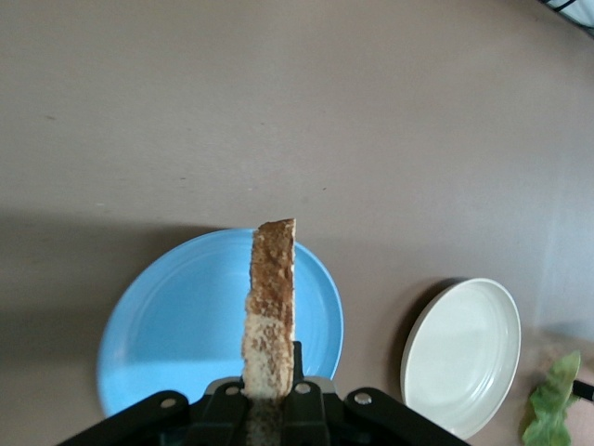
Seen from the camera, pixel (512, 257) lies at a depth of 495 mm.
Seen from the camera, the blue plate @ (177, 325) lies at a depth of 285 mm.
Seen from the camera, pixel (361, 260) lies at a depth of 375 mm.
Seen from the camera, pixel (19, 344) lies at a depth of 248 mm.
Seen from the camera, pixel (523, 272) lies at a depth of 511 mm.
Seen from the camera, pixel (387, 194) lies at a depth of 383 mm.
